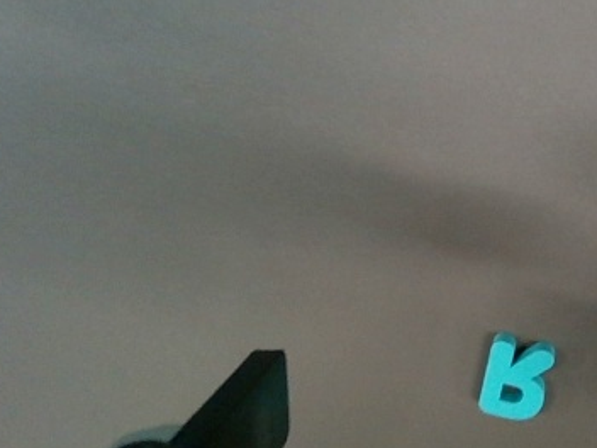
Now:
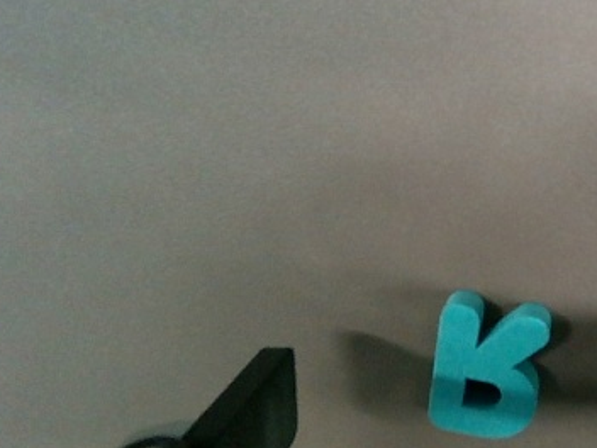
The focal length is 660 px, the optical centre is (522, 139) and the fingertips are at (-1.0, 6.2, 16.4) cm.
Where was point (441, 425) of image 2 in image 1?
[486, 410]
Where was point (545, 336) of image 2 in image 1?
[551, 361]
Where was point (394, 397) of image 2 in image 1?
[458, 392]
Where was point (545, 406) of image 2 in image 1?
[549, 401]
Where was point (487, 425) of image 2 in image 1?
[514, 411]
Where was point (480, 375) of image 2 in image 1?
[512, 383]
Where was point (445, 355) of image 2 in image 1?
[492, 370]
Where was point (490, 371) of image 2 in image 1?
[518, 380]
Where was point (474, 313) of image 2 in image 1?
[510, 346]
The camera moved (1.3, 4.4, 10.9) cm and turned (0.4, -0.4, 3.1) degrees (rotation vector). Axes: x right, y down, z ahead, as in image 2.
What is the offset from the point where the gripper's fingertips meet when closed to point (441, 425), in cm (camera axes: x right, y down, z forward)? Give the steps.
Match in image 1: (486, 410)
Lens distortion: small
Corrected for the turn = (486, 410) rotated by (-0.4, 0.4, -3.1) degrees = (505, 417)
Shift in x = 505 - 441 = 64 px
Pixels from centre = 505 - 522 = -17 px
Depth = (focal length * move right - pixels from centre * move ahead) / shift = (660 * 1.3 - (-17) * 10.9) / 64 = (858 - (-185.3)) / 64 = 1043.3 / 64 = 16.3 cm
Right of the camera = (x - centre x) * depth / focal length = (441 - 522) * 16.3 / 660 = -2.0 cm
Down from the camera = (y - centre y) * depth / focal length = (425 - 139) * 16.3 / 660 = 7.1 cm
From the fingertips = (right, down, depth) - fingertips = (-2.0, 7.1, 16.3) - (-1.0, 6.2, 16.4) = (-1.0, 0.9, -0.1) cm
Would closing now pinch that exact spot? yes
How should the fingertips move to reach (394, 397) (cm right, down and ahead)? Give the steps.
Match in image 1: (458, 392)
Lens distortion: small
Corrected for the turn = (458, 392) rotated by (-0.4, 0.4, -3.1) degrees = (476, 400)
Shift in x = 476 - 394 = 82 px
Pixels from centre = 476 - 522 = -46 px
Depth = (focal length * move right - pixels from centre * move ahead) / shift = (660 * 1.3 - (-46) * 10.9) / 82 = (858 - (-501.4)) / 82 = 1359.4 / 82 = 16.6 cm
Right of the camera = (x - centre x) * depth / focal length = (394 - 522) * 16.6 / 660 = -3.2 cm
Down from the camera = (y - centre y) * depth / focal length = (397 - 139) * 16.6 / 660 = 6.5 cm
From the fingertips = (right, down, depth) - fingertips = (-3.2, 6.5, 16.6) - (-1.0, 6.2, 16.4) = (-2.2, 0.3, 0.2) cm
Would closing now pinch that exact spot? maybe
